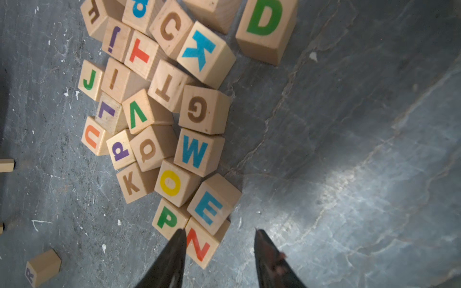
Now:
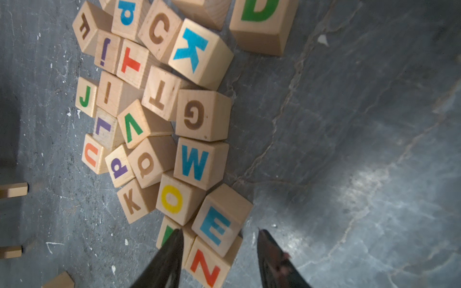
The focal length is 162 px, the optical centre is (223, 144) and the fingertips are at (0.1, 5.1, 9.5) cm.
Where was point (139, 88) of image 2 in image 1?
[146, 79]
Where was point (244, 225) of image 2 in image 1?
[232, 210]
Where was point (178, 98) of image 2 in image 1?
[184, 93]
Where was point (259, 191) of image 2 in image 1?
[248, 182]
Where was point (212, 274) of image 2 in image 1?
[202, 250]
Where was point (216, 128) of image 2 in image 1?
[216, 123]
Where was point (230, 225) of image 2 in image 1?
[222, 208]
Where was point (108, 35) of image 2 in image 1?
[118, 24]
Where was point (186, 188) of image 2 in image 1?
[185, 174]
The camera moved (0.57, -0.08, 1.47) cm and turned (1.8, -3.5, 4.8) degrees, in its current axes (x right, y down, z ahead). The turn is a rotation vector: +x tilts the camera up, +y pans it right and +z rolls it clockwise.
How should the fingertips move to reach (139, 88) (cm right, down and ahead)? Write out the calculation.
Same point in image 1: (146, 79)
Lens distortion: small
Without the rotation = (146, 79) rotated by (-1.8, 3.5, -4.8) degrees = (154, 92)
Disparity in x = 154 - 139 = 15 px
Pixels from centre = 154 - 223 = -69 px
Depth = (focal length * move right - pixels from centre * move ahead) / disparity = (162 * 0.57 - (-69) * 1.47) / 15 = (92.34 - (-101.43)) / 15 = 193.77 / 15 = 12.9 cm
Right of the camera ≈ -6.7 cm
Down from the camera ≈ -4.2 cm
From the fingertips = (right, down, depth) - fingertips = (-6.7, -4.2, 12.9) - (0.1, 5.1, 9.5) = (-6.8, -9.3, 3.4) cm
Is that point where the fingertips would close? no
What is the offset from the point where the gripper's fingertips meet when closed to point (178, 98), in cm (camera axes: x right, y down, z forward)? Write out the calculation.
Same point in image 1: (184, 93)
Lens distortion: small
Without the rotation = (184, 93) rotated by (-1.8, 3.5, -4.8) degrees = (191, 102)
Disparity in x = 191 - 178 = 13 px
Pixels from centre = 191 - 223 = -32 px
Depth = (focal length * move right - pixels from centre * move ahead) / disparity = (162 * 0.57 - (-32) * 1.47) / 13 = (92.34 - (-47.04)) / 13 = 139.38 / 13 = 10.7 cm
Right of the camera ≈ -2.9 cm
Down from the camera ≈ -2.8 cm
From the fingertips = (right, down, depth) - fingertips = (-2.9, -2.8, 10.7) - (0.1, 5.1, 9.5) = (-3.0, -7.9, 1.2) cm
Is that point where the fingertips would close? no
